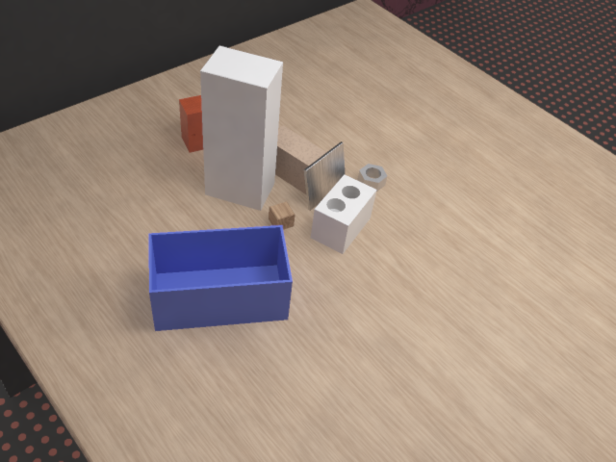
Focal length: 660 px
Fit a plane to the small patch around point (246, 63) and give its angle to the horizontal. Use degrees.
0
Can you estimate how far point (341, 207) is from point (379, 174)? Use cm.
13.3
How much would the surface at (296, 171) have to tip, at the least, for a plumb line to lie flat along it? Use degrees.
0
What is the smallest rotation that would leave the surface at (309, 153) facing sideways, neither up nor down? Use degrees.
90
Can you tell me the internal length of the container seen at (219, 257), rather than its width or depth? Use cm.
16.2
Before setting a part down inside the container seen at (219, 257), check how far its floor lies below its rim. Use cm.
7.8
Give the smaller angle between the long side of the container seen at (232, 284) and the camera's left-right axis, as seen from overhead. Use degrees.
9
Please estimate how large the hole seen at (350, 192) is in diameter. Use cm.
2.7
